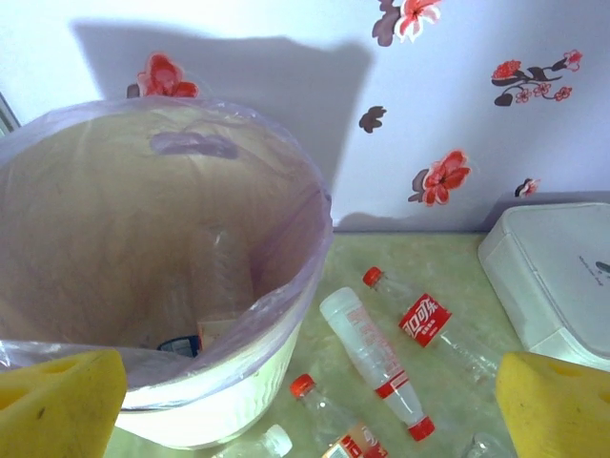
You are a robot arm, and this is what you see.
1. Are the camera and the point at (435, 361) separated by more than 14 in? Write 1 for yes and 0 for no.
1
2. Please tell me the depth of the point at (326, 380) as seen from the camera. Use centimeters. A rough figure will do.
Approximately 50 cm
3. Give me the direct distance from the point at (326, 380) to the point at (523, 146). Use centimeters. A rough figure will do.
Approximately 45 cm
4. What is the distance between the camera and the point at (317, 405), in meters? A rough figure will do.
Approximately 0.46 m
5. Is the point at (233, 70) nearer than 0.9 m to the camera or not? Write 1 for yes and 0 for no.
1
